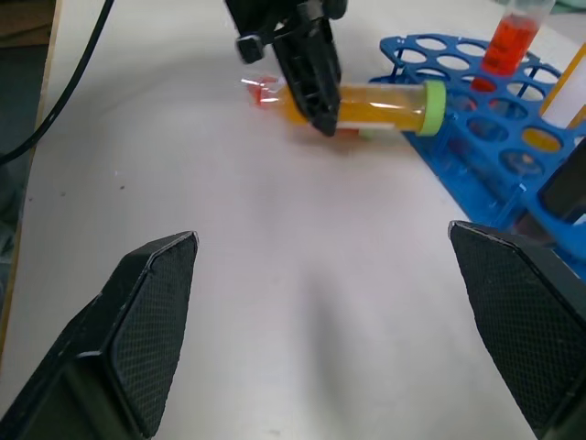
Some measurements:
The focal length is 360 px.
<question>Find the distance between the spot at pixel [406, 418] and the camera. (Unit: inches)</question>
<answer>~6.5 in</answer>
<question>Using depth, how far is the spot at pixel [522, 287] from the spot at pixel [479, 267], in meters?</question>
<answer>~0.016 m</answer>
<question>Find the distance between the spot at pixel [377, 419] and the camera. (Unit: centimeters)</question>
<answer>~16.4 cm</answer>
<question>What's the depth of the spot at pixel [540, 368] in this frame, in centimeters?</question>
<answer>~6.5 cm</answer>
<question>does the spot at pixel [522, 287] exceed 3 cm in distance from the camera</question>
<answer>yep</answer>
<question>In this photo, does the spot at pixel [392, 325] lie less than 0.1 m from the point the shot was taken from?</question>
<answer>nope</answer>
